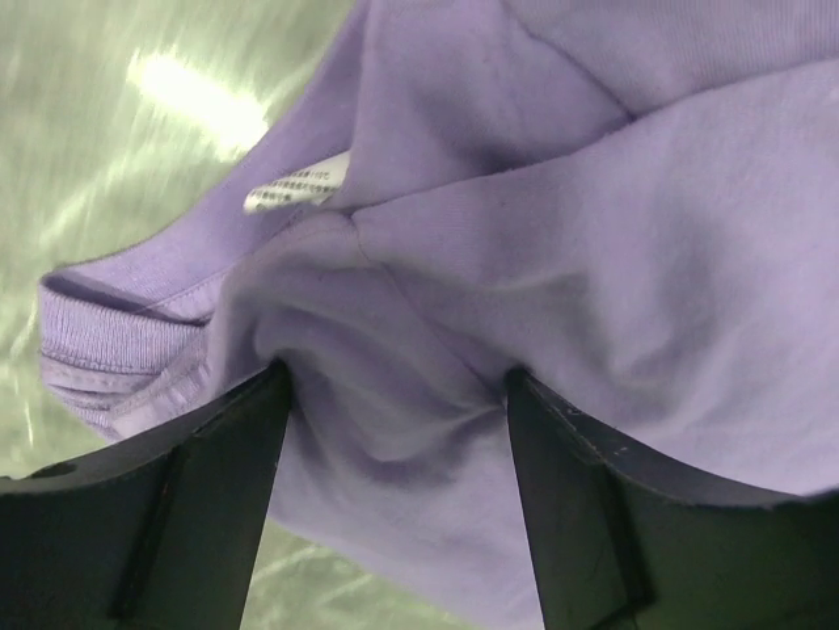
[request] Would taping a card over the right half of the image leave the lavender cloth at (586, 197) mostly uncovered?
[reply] no
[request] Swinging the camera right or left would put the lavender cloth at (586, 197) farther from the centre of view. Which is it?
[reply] left
